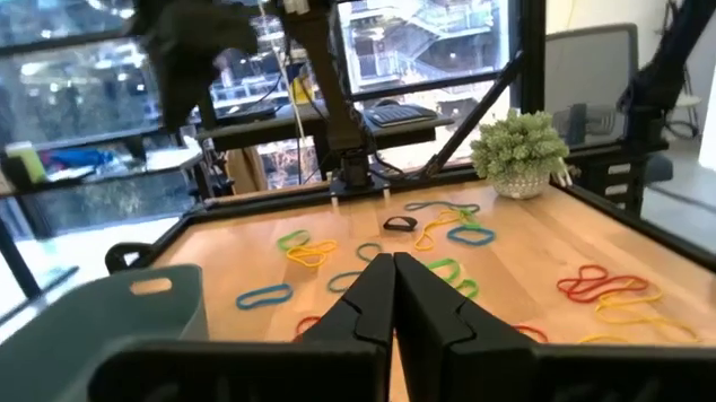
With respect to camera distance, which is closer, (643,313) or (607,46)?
(643,313)

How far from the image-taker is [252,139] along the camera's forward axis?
1036 millimetres

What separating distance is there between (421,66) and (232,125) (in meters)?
1.978

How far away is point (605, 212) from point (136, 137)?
10.105 feet

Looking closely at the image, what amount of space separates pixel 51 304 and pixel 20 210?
3.728 metres

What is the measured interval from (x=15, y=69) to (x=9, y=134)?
51.1 cm

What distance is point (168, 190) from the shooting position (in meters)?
3.105

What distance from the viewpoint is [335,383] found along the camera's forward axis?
0.035m

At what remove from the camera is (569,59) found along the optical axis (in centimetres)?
113.6

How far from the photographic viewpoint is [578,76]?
3.762 ft

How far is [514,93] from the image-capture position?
708 mm

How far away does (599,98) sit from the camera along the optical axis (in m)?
1.155

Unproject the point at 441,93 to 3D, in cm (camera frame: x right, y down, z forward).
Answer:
(61.7, -80.1, 272.5)

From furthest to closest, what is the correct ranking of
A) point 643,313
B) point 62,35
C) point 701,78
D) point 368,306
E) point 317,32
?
1. point 62,35
2. point 701,78
3. point 317,32
4. point 643,313
5. point 368,306

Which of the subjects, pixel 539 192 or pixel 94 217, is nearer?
pixel 539 192

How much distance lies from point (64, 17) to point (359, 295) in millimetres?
3603

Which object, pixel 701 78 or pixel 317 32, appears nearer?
pixel 317 32

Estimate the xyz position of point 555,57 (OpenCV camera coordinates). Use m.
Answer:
(0.612, -0.447, 1.130)

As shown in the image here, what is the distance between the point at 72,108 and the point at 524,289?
11.531 feet

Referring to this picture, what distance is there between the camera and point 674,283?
369 millimetres

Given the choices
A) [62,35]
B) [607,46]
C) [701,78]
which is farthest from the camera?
[62,35]

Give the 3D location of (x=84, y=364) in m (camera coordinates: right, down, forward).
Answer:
(-0.281, 0.168, 0.371)

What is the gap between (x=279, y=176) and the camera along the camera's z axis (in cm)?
294.9
